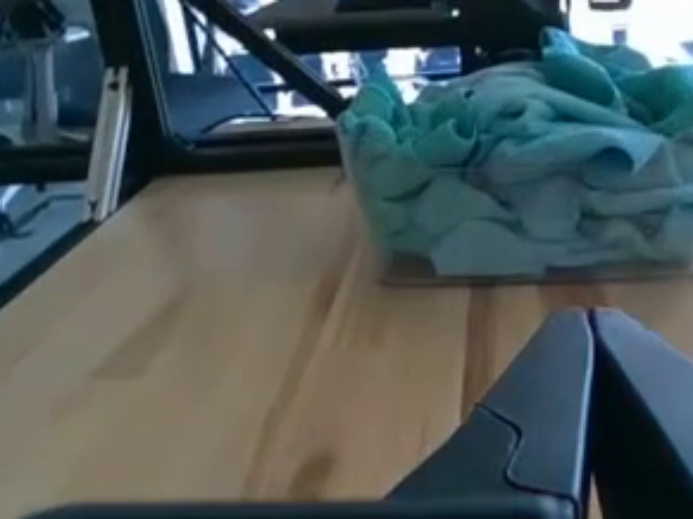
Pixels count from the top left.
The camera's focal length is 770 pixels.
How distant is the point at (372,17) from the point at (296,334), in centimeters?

It comes to 89.2cm.

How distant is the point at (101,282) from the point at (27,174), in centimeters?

It comes to 30.5cm.

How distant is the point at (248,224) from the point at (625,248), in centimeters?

It comes to 32.0cm.

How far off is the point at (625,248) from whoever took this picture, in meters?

0.476m.

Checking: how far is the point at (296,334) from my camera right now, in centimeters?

Depth: 49.2cm.

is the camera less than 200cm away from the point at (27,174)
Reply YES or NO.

YES

